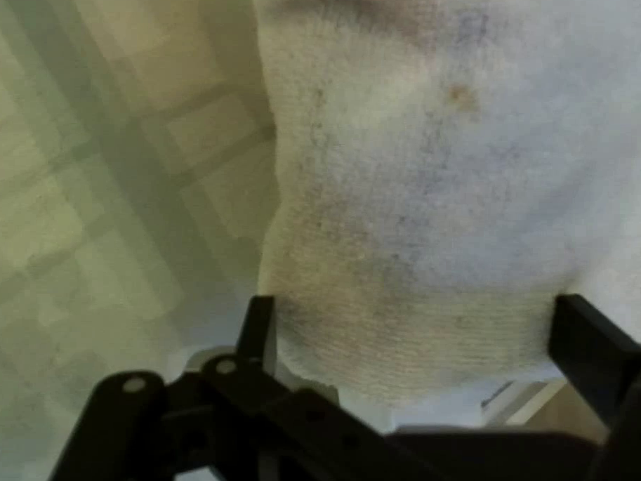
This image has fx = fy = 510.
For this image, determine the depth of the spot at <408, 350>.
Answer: about 14.8 cm
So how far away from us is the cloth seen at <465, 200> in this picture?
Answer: about 13.6 cm
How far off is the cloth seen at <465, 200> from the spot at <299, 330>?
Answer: about 6.0 cm
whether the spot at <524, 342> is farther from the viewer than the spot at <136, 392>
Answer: yes
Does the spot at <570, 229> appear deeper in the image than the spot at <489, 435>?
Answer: yes
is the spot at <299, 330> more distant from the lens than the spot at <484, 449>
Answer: yes
